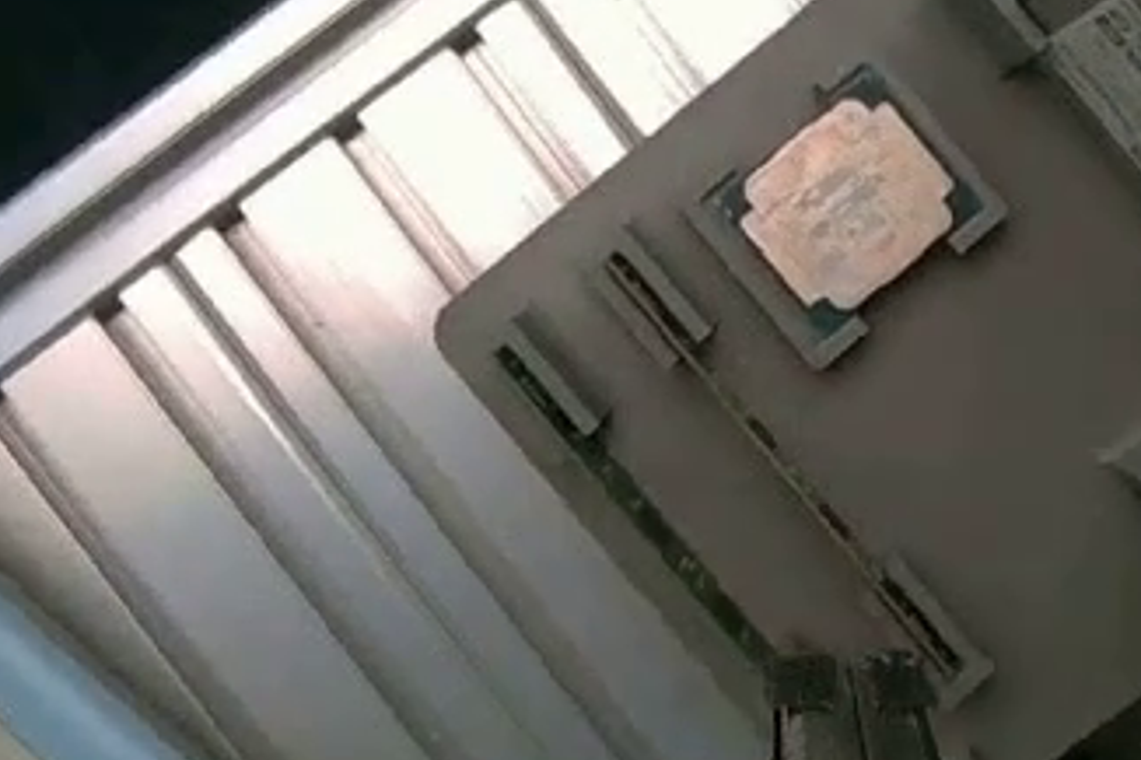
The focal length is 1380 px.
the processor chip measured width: 5.0 cm.
